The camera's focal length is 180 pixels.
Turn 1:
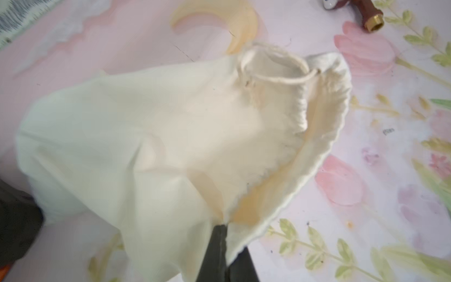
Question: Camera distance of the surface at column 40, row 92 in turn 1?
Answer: 0.280 meters

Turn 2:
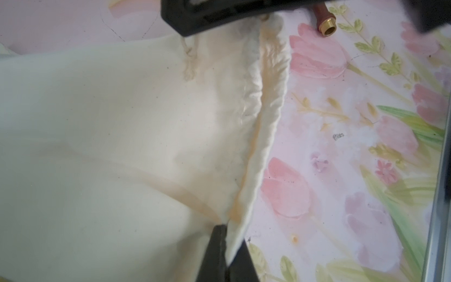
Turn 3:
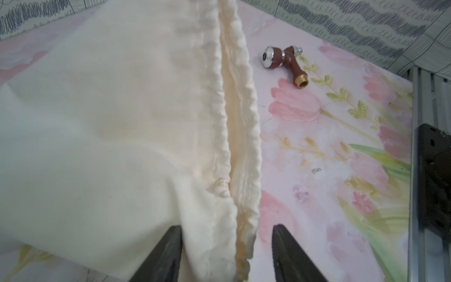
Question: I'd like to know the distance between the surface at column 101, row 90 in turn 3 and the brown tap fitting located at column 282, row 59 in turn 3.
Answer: 0.338 meters

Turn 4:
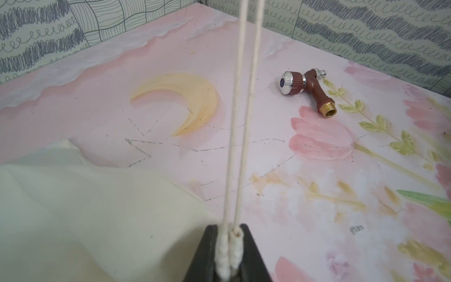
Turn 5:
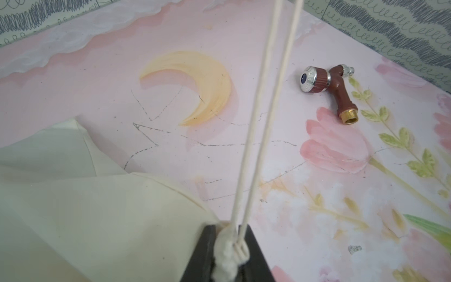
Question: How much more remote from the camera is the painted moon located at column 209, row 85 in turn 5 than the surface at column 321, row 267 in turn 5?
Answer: 0.095 meters

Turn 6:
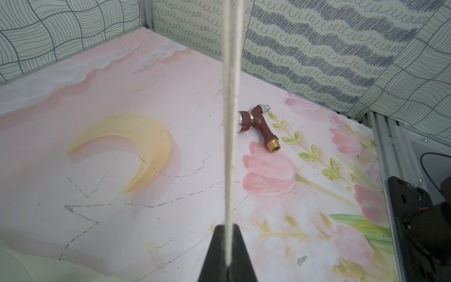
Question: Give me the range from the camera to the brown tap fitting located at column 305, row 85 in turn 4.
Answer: 0.327 meters

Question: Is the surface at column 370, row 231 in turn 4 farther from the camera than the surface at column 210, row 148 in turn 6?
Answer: no

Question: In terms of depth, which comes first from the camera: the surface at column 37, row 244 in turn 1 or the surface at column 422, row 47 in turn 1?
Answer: the surface at column 37, row 244 in turn 1

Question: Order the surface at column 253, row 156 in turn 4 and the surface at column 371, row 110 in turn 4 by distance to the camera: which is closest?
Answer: the surface at column 253, row 156 in turn 4

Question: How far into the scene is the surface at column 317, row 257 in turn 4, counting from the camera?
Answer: 0.199 meters

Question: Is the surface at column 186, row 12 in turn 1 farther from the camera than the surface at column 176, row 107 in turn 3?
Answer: yes

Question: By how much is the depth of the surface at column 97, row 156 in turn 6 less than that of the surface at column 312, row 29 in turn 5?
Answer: 0.103 meters

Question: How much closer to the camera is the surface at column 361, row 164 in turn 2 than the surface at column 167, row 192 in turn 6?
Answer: 0.041 meters

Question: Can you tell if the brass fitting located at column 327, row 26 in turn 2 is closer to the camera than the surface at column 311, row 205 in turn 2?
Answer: no

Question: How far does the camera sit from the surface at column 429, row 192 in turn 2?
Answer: 0.234 meters

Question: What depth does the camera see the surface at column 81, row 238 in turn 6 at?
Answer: 0.226 meters

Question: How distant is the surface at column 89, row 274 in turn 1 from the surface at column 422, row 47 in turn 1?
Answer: 0.561 meters

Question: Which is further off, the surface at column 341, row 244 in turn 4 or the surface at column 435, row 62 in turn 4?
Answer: the surface at column 435, row 62 in turn 4

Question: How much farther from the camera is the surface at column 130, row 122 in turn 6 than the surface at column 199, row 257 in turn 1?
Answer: 0.246 meters

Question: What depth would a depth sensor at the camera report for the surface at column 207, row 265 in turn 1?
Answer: 0.070 meters

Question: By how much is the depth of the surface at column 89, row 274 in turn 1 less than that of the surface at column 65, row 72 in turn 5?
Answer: 0.076 meters

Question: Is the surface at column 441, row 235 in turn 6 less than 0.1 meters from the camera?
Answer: no

